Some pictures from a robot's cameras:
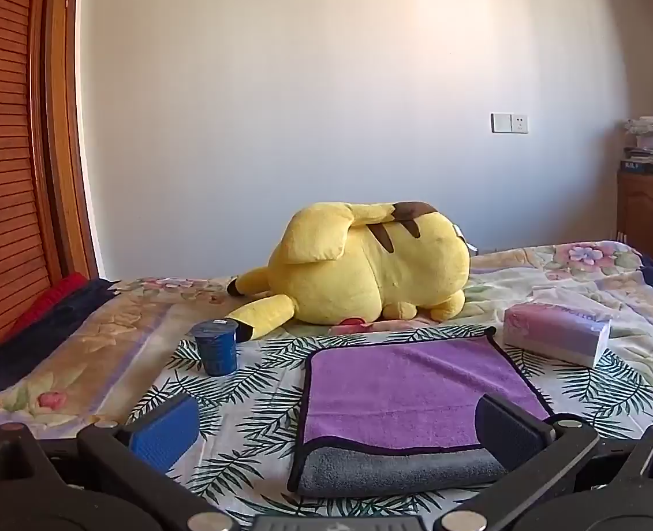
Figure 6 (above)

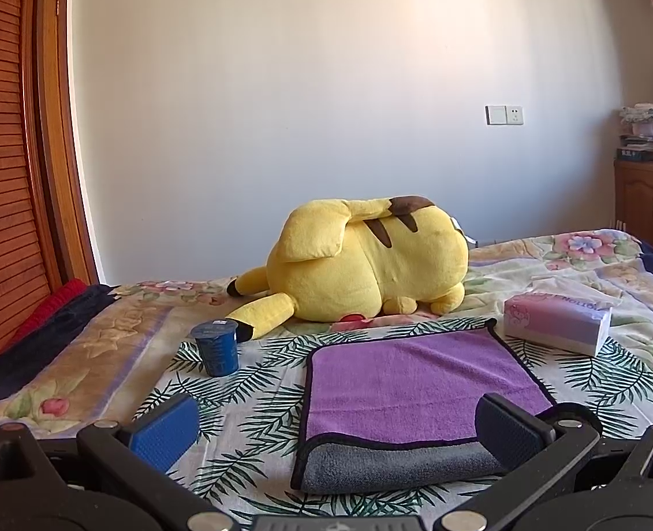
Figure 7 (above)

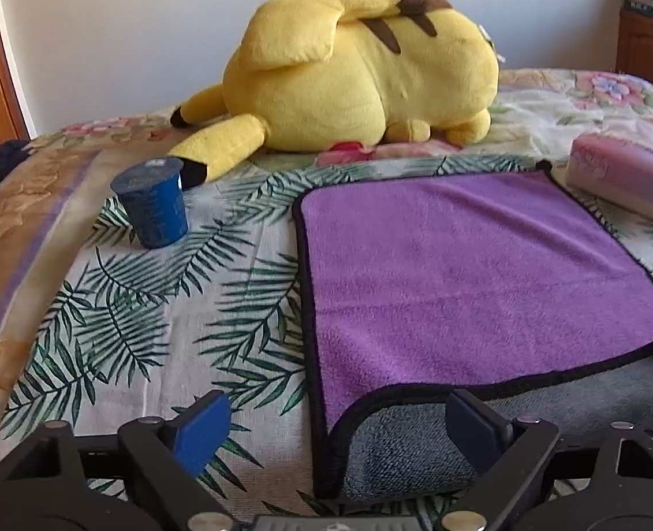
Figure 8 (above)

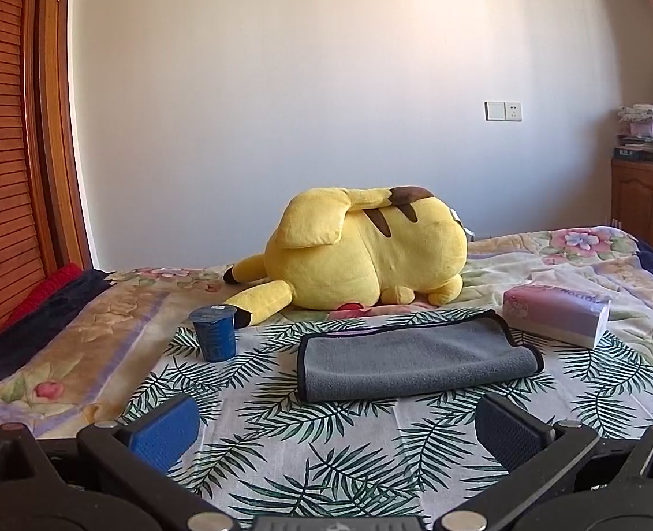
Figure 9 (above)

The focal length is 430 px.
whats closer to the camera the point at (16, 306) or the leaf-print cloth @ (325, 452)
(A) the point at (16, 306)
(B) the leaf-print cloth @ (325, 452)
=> B
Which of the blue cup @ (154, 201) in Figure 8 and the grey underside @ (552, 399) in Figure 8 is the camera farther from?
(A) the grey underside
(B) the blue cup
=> B
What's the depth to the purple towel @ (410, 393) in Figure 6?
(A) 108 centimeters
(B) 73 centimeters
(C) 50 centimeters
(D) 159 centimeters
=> C
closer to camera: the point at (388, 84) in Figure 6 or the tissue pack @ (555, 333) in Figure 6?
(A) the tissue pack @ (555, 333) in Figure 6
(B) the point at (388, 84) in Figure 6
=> A
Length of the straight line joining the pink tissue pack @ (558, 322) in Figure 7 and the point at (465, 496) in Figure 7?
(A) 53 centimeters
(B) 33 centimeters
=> B
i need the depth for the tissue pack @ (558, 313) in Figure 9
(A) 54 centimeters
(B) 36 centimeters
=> A
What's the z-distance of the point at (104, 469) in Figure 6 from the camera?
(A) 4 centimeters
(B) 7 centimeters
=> B
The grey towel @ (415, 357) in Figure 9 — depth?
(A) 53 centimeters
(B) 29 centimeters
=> A
